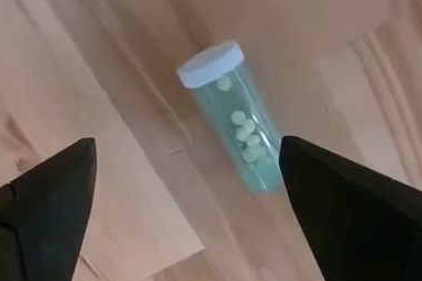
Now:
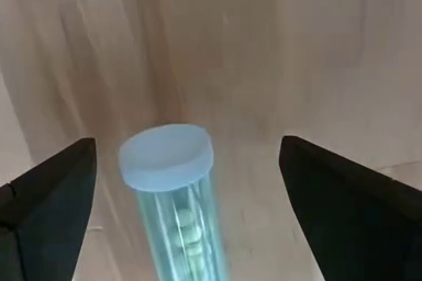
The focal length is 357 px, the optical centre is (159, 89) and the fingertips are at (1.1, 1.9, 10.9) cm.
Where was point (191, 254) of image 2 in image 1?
[253, 145]
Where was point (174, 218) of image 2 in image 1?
[230, 118]
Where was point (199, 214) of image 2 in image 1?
[248, 106]
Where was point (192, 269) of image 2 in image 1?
[257, 158]
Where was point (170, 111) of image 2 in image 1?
[203, 40]
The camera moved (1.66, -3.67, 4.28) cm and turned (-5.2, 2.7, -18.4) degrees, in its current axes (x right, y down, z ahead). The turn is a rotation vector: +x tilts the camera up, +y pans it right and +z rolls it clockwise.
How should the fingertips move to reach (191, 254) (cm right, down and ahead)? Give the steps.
In image 1: (253, 145)
Lens distortion: small
Corrected for the turn = (253, 145) rotated by (5.2, -2.7, 18.4) degrees = (218, 136)
Disparity in y = 136 - 254 = -118 px
Pixels from centre = 136 - 89 = 47 px
Depth = (focal length × move down - pixels from centre × move ahead) / disparity = (357 × (-3.67) - 47 × 4.28) / (-118) = (-1310.19 - 201.16) / (-118) = -1511.35 / (-118) = 12.8 cm
Right of the camera = (x - centre x) × depth / focal length = (191 - 159) × 12.8 / 357 = 1.1 cm
Down from the camera = (y - centre y) × depth / focal length = (254 - 89) × 12.8 / 357 = 5.9 cm
From the fingertips = (right, down, depth) - fingertips = (1.1, 5.9, 12.8) - (1.1, 1.9, 10.9) = (0.0, 4.0, 1.9) cm
Is that point where the fingertips would close? no
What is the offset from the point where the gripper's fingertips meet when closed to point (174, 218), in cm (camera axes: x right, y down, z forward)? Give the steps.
In image 1: (230, 118)
Lens distortion: small
Corrected for the turn = (230, 118) rotated by (5.2, -2.7, 18.4) degrees = (205, 104)
Disparity in y = 104 - 218 = -114 px
Pixels from centre = 104 - 89 = 15 px
Depth = (focal length × move down - pixels from centre × move ahead) / disparity = (357 × (-3.67) - 15 × 4.28) / (-114) = (-1310.19 - 64.2) / (-114) = -1374.39 / (-114) = 12.1 cm
Right of the camera = (x - centre x) × depth / focal length = (174 - 159) × 12.1 / 357 = 0.5 cm
Down from the camera = (y - centre y) × depth / focal length = (218 - 89) × 12.1 / 357 = 4.4 cm
From the fingertips = (right, down, depth) - fingertips = (0.5, 4.4, 12.1) - (1.1, 1.9, 10.9) = (-0.6, 2.5, 1.2) cm
Is that point where the fingertips would close? no
